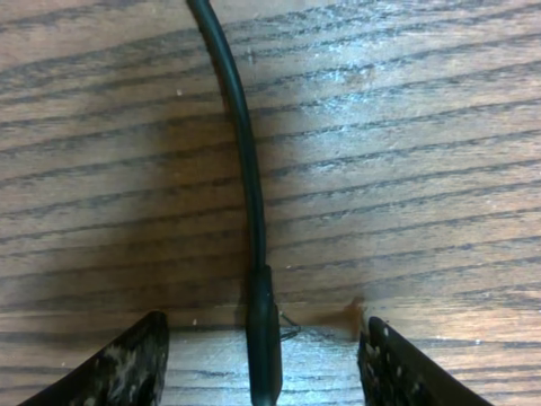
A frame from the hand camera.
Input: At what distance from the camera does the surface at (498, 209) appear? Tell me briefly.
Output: 96 mm.
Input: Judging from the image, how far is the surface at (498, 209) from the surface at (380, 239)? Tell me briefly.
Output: Around 32 mm, point to point.
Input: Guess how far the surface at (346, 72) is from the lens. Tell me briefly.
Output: That's 87 mm.
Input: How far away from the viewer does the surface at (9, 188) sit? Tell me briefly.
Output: I'd estimate 88 mm.
